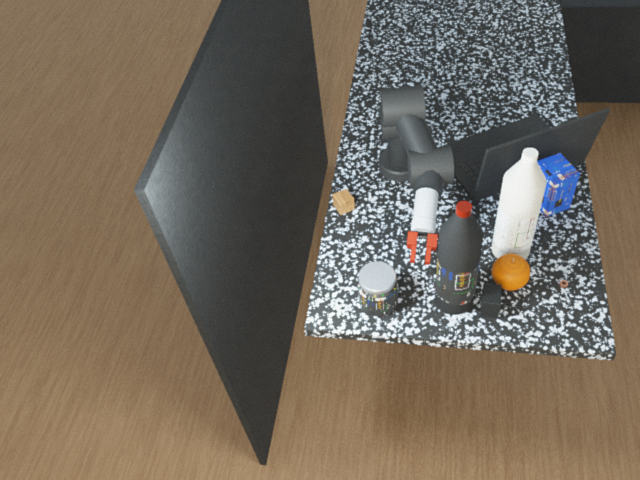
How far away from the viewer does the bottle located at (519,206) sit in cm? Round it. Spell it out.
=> one hundred thirty-five centimetres
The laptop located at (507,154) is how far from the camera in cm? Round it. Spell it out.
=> one hundred fifty centimetres
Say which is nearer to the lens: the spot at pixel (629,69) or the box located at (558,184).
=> the box located at (558,184)
